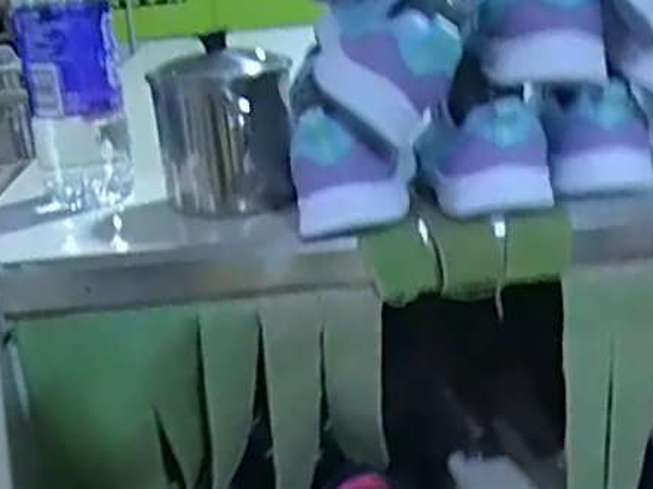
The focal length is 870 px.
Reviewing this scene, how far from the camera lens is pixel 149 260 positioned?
1.622 feet

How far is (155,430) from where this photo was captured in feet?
1.749

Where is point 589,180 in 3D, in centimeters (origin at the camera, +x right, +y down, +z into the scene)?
(15.1, -3.7, 50.8)

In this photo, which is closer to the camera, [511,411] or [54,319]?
[54,319]

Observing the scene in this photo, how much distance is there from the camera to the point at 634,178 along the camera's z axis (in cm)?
51.5

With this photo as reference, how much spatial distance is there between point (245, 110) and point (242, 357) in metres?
0.143

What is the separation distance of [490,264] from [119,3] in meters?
1.410

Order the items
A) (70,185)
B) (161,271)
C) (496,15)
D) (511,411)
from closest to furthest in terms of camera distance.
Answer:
(496,15) → (161,271) → (70,185) → (511,411)

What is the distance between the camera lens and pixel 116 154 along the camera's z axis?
0.591 meters

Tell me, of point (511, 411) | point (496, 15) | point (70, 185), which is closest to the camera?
point (496, 15)

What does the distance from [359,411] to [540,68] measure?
0.240 meters

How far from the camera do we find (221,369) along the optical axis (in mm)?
494

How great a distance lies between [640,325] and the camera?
20.65 inches

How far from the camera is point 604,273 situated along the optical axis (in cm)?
49.9

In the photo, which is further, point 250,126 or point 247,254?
point 247,254

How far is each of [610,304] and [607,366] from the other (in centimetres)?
4.5

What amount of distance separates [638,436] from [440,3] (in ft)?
1.030

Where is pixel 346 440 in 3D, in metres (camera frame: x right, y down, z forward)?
(0.013, 0.128, 0.566)

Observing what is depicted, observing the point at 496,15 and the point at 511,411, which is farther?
the point at 511,411

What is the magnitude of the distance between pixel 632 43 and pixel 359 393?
257mm

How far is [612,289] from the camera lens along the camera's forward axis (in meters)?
0.504

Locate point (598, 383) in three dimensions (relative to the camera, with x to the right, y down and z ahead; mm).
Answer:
(164, 84, 532)

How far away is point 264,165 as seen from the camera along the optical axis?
517 millimetres
